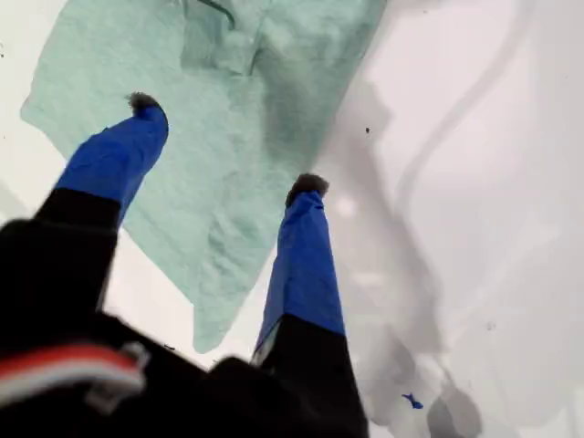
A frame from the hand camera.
**what is distance of the spot at pixel (582, 342) to the camera
Give it in millimetres. Return JSON.**
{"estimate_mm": 259}

**what is distance of the spot at pixel (428, 289) to the camera
Give it in millimetres. Return JSON.**
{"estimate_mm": 281}

**what is distance of the spot at pixel (317, 150) to the camera
Give it in millimetres. Return JSON.**
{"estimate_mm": 268}

**what is distance of the cloth seen at (247, 91) to the camera
Give it in millimetres. Return JSON.**
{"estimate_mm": 271}

**what is distance of the spot at pixel (542, 138) to the camera
Give it in millimetres. Return JSON.**
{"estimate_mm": 224}

**what is distance of the spot at pixel (478, 55) to the camera
Give it in millimetres. Return JSON.**
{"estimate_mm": 219}

**How far is the spot at pixel (390, 321) from me, looking through this camera? Give it in millimetres. Return JSON.**
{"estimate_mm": 302}

**Is the spot at pixel (196, 161) more distant from the camera than 400 mm? Return JSON.**
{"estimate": false}

